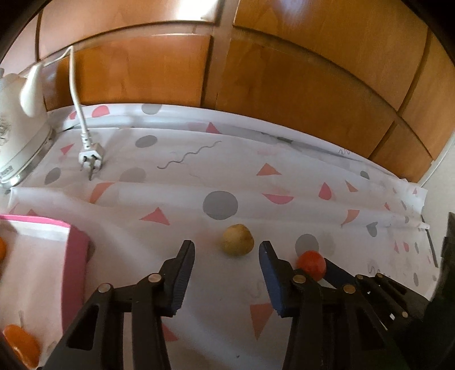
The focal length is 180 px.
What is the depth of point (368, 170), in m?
0.279
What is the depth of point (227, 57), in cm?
18.5
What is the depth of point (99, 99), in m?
0.207
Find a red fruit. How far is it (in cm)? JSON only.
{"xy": [312, 262], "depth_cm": 13.1}
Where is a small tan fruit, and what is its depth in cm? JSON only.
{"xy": [237, 238], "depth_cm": 13.0}
